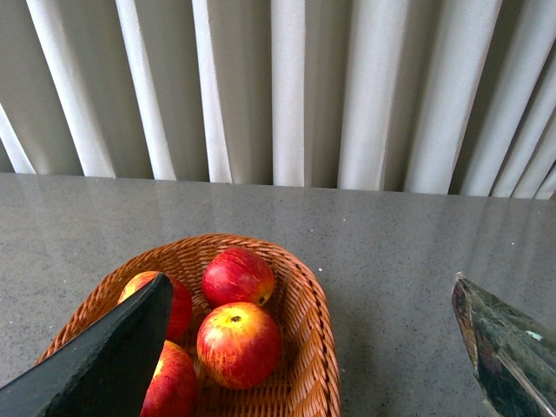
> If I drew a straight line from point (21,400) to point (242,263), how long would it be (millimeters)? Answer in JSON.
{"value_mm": 290}
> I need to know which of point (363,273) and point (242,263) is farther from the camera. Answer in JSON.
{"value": "point (363,273)"}
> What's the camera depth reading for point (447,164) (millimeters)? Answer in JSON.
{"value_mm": 638}
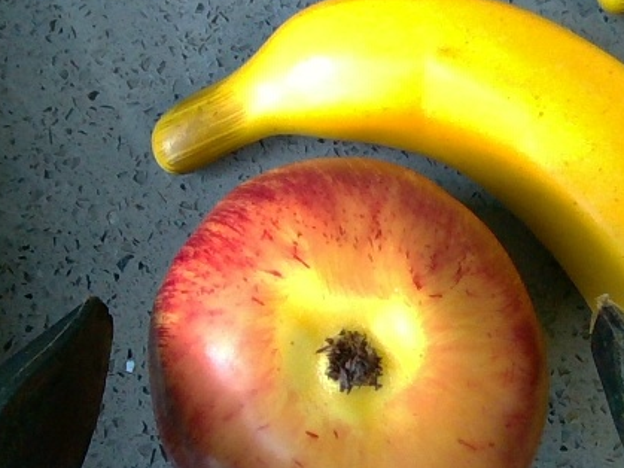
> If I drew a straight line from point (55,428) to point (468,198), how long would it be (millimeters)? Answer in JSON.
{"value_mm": 112}
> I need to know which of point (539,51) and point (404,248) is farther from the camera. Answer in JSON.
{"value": "point (539,51)"}
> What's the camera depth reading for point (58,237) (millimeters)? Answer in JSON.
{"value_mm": 147}
